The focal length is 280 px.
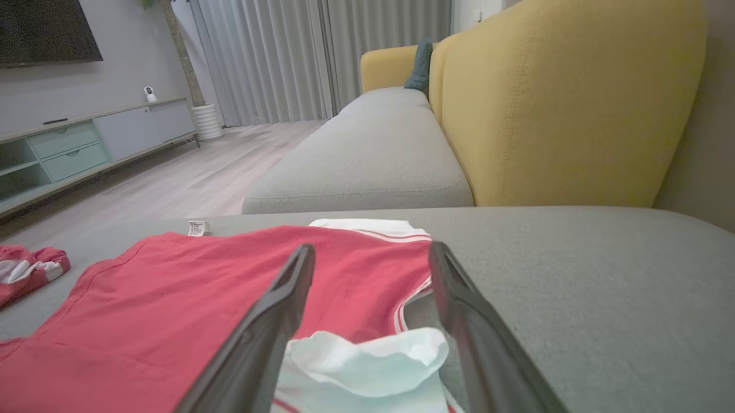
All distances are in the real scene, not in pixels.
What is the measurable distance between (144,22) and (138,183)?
1868mm

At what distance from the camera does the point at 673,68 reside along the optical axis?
0.392 meters

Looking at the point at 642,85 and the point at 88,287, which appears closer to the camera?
the point at 88,287

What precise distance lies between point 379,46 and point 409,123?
2760 millimetres

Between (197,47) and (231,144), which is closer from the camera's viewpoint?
(231,144)

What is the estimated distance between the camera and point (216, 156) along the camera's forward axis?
8.258 feet

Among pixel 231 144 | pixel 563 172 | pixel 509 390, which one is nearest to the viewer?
pixel 509 390

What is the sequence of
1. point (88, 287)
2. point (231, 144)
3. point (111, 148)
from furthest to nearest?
point (231, 144)
point (111, 148)
point (88, 287)

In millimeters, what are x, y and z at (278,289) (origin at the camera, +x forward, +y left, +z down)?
(86, 27, 18)

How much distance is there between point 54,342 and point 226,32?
13.922 ft

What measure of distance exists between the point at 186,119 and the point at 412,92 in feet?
7.357

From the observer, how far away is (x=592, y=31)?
1.281 ft

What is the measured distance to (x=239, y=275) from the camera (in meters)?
0.313

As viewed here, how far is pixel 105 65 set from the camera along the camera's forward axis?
7.577 ft

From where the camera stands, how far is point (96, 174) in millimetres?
2256

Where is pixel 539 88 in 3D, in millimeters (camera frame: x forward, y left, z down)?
(442, -274, -225)

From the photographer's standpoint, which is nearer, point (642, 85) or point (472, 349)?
point (472, 349)

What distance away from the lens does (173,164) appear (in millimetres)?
2411

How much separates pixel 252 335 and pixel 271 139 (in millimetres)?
3144

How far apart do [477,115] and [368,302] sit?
561mm

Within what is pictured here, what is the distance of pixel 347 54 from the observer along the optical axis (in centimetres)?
334.3

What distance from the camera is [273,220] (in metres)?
0.467

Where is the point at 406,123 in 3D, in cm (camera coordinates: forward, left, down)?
(112.2, -15.6, -42.5)
